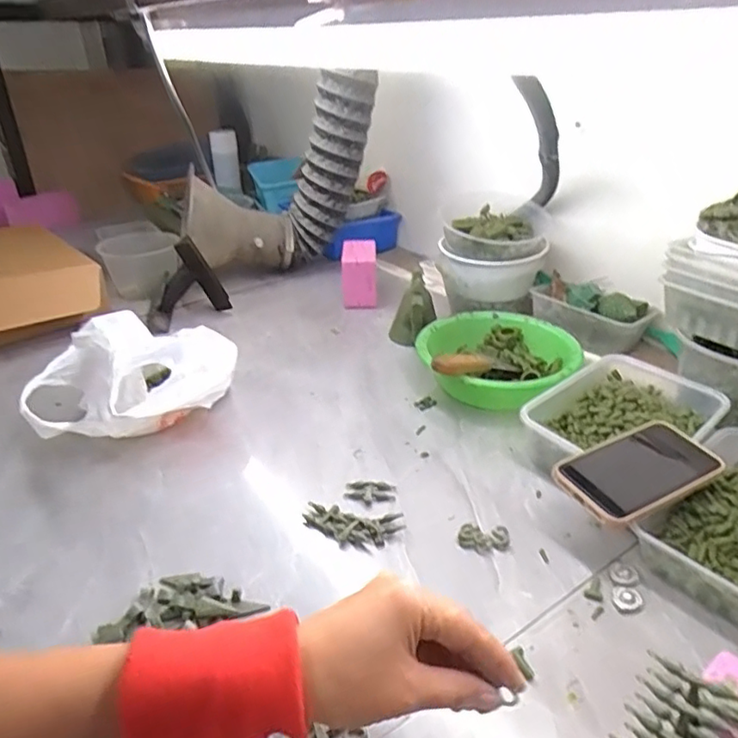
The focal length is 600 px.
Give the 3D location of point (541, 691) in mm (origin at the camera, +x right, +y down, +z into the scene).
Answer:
(123, 230, 425)

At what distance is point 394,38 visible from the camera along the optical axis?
2.882ft

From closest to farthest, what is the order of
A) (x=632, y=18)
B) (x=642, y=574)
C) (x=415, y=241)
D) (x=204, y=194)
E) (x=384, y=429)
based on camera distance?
1. (x=642, y=574)
2. (x=384, y=429)
3. (x=632, y=18)
4. (x=204, y=194)
5. (x=415, y=241)

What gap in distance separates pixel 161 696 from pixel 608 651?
32.8 centimetres

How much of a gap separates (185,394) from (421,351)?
0.943 ft

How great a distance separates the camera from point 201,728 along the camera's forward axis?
30.1 cm

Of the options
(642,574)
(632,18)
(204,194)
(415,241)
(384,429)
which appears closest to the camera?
(642,574)

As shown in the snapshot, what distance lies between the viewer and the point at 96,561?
540 millimetres

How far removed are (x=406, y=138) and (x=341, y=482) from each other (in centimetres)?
77.7

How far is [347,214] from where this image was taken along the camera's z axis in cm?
112.1

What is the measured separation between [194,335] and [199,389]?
89 mm

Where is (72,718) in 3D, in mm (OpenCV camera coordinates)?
(-143, 169, 289)

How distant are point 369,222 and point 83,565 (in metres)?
0.848

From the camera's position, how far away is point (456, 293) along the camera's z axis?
0.939 m

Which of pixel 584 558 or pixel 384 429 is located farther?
pixel 384 429

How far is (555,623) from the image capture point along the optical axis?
0.476m

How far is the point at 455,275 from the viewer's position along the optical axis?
0.924 meters

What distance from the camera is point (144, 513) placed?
1.959ft

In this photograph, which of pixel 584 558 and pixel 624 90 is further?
pixel 624 90

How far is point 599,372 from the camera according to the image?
714 millimetres

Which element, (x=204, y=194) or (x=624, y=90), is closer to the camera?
(x=624, y=90)

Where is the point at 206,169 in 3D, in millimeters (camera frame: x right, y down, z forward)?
(-302, -369, 1107)

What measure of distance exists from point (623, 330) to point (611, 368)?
0.116m
